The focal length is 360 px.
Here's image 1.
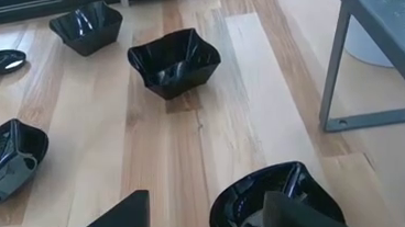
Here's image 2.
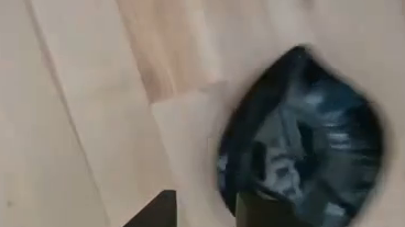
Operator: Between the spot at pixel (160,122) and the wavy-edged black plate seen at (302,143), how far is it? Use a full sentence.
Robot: Measured point to point, the wavy-edged black plate seen at (302,143) and the spot at pixel (160,122) are 7.3 centimeters apart.
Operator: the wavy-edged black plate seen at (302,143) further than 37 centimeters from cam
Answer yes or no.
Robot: No
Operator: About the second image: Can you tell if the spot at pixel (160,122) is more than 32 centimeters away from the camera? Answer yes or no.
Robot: No
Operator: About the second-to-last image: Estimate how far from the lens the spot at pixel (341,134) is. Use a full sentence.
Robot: The range from the camera to the spot at pixel (341,134) is 33.4 centimeters.
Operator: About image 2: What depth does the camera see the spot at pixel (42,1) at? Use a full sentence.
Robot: The distance from the camera to the spot at pixel (42,1) is 19.0 centimeters.
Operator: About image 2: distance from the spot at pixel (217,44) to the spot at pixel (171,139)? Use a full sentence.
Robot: A straight line from the spot at pixel (217,44) to the spot at pixel (171,139) would be 5.7 centimeters long.
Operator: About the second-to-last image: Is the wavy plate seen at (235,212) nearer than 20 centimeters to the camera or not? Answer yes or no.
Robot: No
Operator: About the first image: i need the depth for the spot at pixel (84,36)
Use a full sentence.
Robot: Looking through the camera, the spot at pixel (84,36) is about 46.2 centimeters away.
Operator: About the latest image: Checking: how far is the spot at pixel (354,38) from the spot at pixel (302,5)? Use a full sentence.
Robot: The spot at pixel (354,38) and the spot at pixel (302,5) sit about 3.3 centimeters from each other.
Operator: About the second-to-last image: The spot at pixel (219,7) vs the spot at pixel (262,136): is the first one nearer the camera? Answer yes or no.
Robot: No
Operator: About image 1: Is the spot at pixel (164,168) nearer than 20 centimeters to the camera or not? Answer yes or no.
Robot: No
